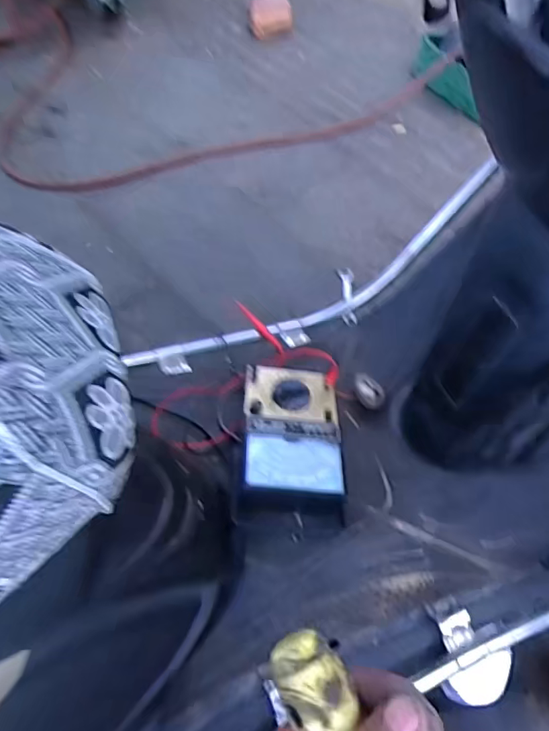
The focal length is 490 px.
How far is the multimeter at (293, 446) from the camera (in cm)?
54.8
